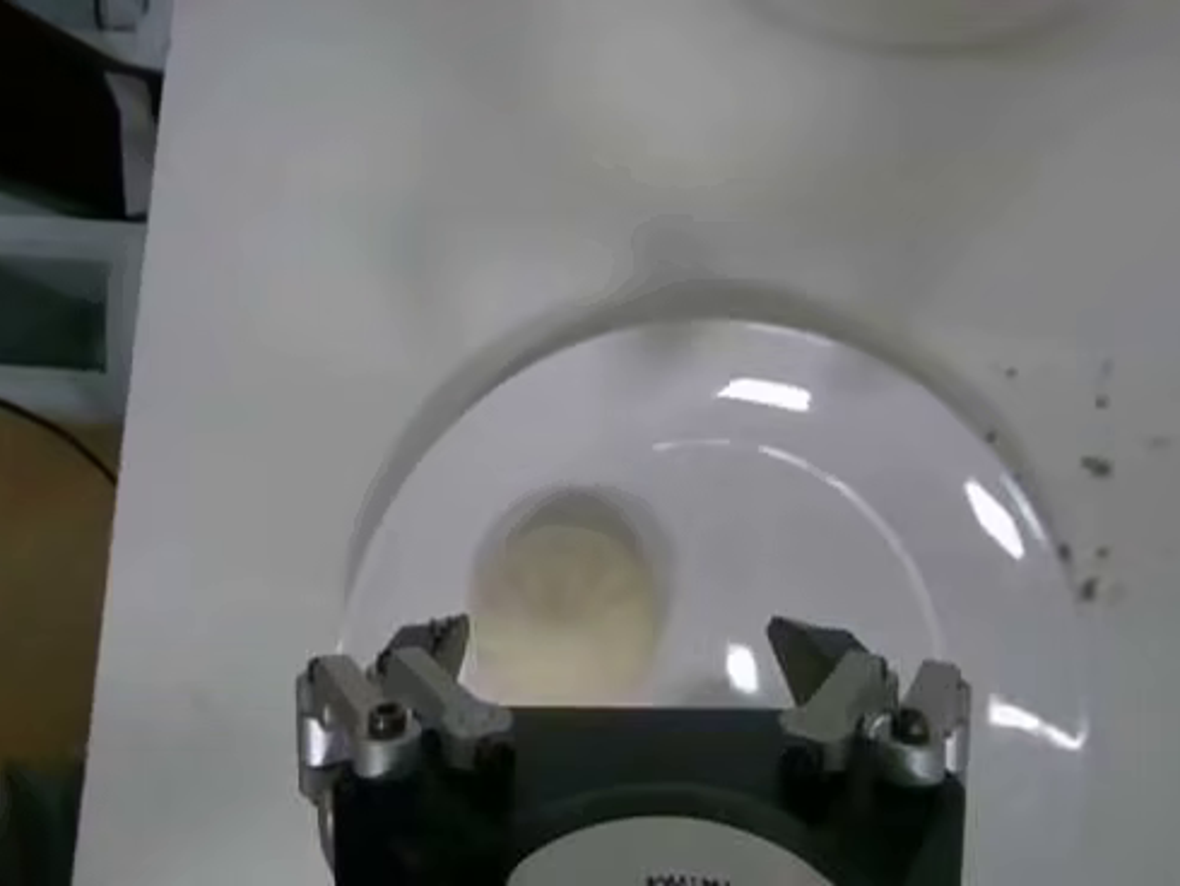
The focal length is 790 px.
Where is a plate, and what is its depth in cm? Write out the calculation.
Location: (807, 487)
Edges: (440, 440), (1079, 675)
Span in pixels = √((1079 − 440)² + (675 − 440)²) = 681 px
Physical span ≈ 29.2 cm
Distance from the camera = focal length × physical span ÷ span in pixels = 790 × 29.2 ÷ 681 = 33.9 cm
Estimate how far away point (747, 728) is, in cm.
16.0
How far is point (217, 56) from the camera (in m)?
0.37
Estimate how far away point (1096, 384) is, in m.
0.36
